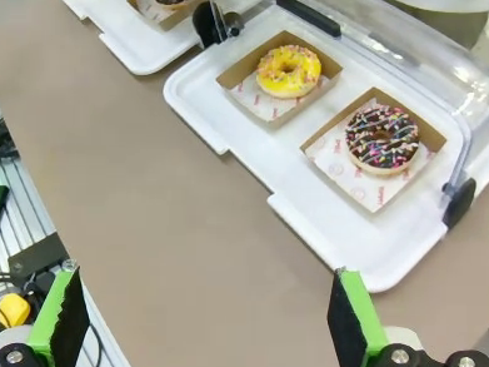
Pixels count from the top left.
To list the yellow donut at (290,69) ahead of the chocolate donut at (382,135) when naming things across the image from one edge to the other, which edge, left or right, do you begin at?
Left.

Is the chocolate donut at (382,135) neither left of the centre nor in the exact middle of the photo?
Yes.

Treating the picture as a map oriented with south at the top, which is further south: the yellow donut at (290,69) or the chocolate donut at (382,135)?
The yellow donut.

